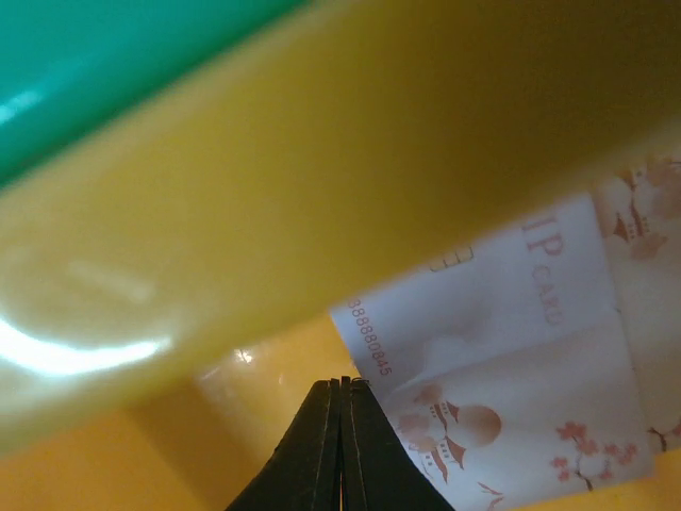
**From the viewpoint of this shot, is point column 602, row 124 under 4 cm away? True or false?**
False

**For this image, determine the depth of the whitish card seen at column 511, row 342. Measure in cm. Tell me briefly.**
Maybe 9 cm.

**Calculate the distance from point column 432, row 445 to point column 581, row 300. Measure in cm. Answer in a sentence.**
The distance is about 5 cm.

